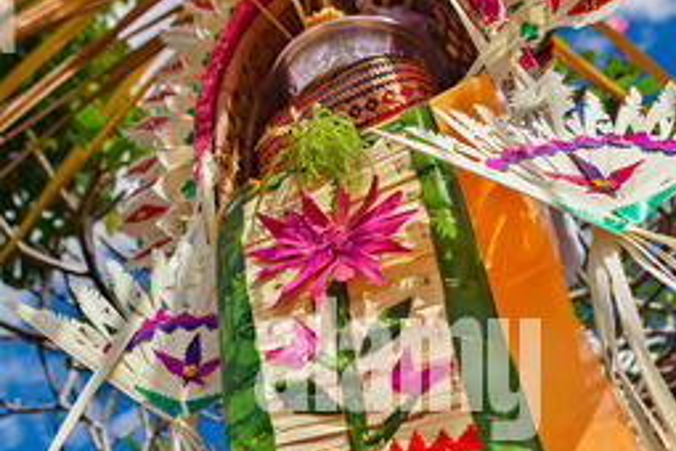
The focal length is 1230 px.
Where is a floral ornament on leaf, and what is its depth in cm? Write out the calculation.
Pixel: (332, 242)
Edge pixels: (258, 274), (412, 213)
Size in pixels = √((412 − 258)² + (274 − 213)²) = 166 px
Actual size ≈ 13.5 cm
Depth = focal length × actual size ÷ size in pixels = 1230 × 13.5 ÷ 166 = 100.0 cm
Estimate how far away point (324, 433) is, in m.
0.954
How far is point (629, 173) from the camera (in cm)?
93.1
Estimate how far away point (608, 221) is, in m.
0.921
